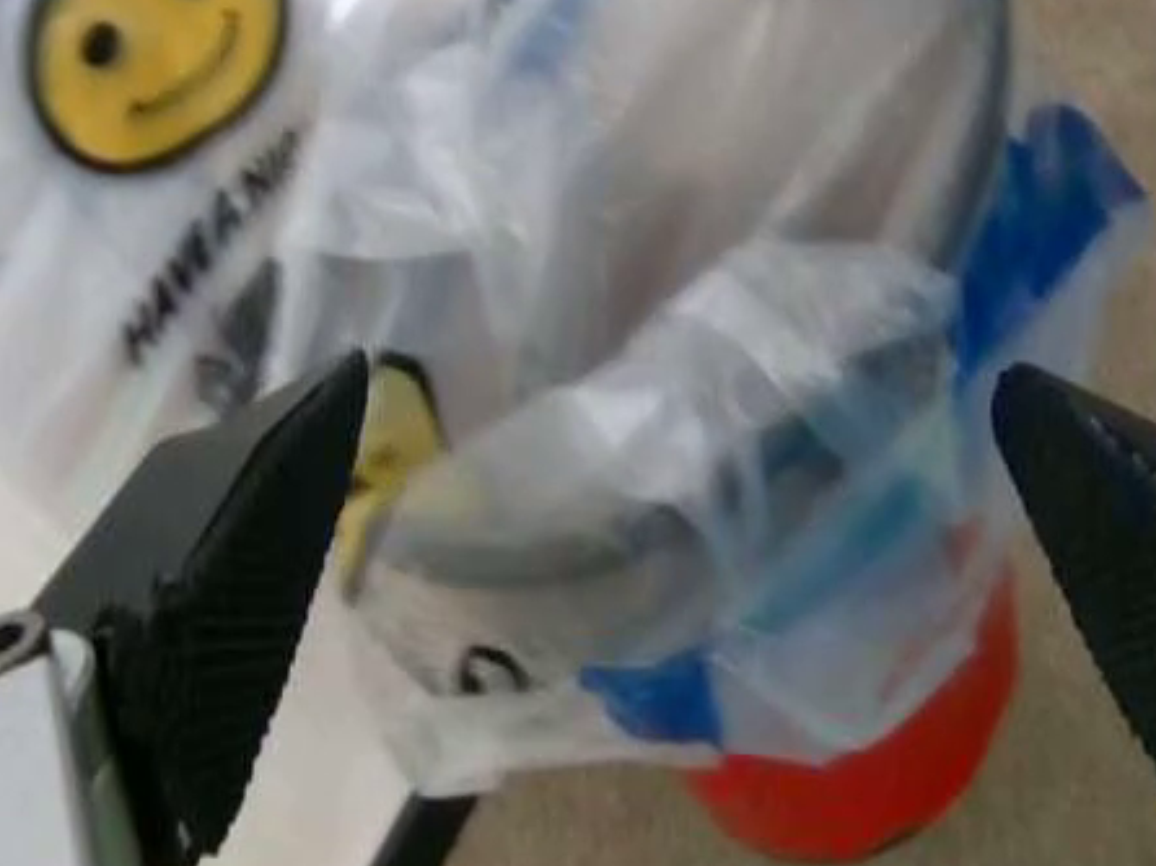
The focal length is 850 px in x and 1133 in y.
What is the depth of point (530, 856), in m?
0.556
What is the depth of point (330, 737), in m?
0.524
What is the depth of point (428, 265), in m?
0.258
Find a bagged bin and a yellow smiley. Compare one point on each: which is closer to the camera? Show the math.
Bagged bin: at (670, 574), depth: about 18.8 cm
Yellow smiley: at (156, 29), depth: about 38.8 cm
Depths: 18.8 < 38.8
Closer: bagged bin
